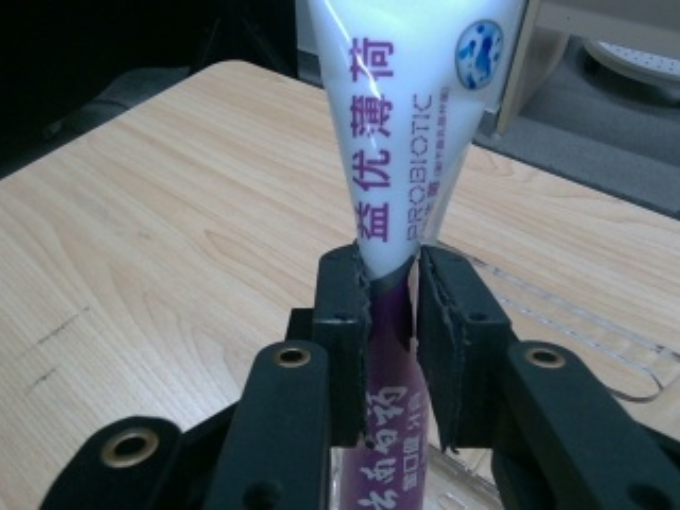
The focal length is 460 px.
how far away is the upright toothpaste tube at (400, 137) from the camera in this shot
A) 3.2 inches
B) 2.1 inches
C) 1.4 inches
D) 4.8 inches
A)

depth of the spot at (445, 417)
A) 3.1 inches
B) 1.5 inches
A)

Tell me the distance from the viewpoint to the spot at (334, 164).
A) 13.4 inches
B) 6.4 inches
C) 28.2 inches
A)

